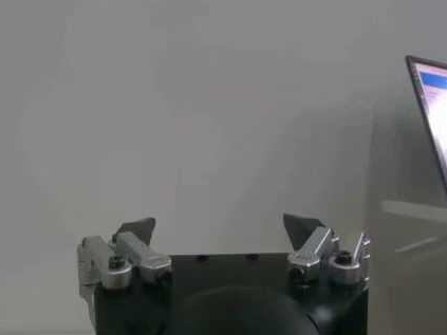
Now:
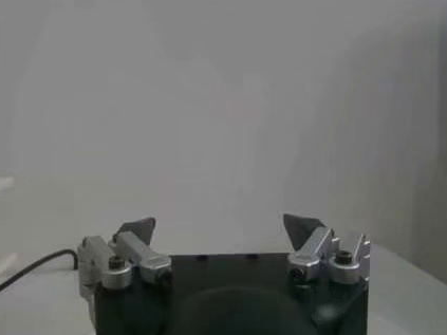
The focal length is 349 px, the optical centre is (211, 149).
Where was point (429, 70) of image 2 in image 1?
[360, 155]
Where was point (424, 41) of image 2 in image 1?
[358, 127]
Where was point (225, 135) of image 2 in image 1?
[151, 193]
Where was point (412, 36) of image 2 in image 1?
[348, 120]
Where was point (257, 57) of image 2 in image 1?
[198, 115]
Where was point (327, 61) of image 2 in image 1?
[267, 131]
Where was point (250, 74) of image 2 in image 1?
[189, 131]
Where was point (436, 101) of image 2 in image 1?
[364, 186]
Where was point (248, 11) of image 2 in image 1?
[196, 66]
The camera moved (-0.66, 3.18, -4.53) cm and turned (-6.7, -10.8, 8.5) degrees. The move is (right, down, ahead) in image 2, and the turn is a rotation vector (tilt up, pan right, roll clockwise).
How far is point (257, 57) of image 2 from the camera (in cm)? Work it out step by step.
In image 1: (198, 115)
Lens distortion: small
Corrected for the turn = (198, 115) rotated by (6.7, 10.8, -8.5) degrees = (256, 70)
Parallax in y = 70 − 57 = 13 px
Pixels from centre = 70 − 149 = -79 px
Depth = (focal length × move down − pixels from centre × move ahead) ÷ parallax = (349 × 3.18 − (-79) × (-4.53)) ÷ 13 = (1109.82 − 357.87) ÷ 13 = 751.95 ÷ 13 = 57.8 cm
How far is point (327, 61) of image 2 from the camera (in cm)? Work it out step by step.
In image 1: (267, 131)
Lens distortion: small
Corrected for the turn = (267, 131) rotated by (6.7, 10.8, -8.5) degrees = (332, 74)
Parallax in y = 74 − 61 = 13 px
Pixels from centre = 74 − 149 = -75 px
Depth = (focal length × move down − pixels from centre × move ahead) ÷ parallax = (349 × 3.18 − (-75) × (-4.53)) ÷ 13 = (1109.82 − 339.75) ÷ 13 = 770.07 ÷ 13 = 59.2 cm
